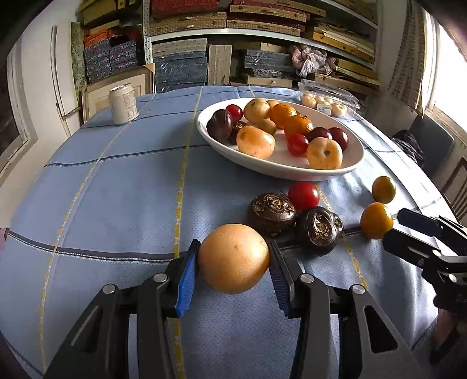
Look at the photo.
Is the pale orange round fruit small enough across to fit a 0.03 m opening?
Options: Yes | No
No
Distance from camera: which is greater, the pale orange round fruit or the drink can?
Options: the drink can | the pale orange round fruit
the drink can
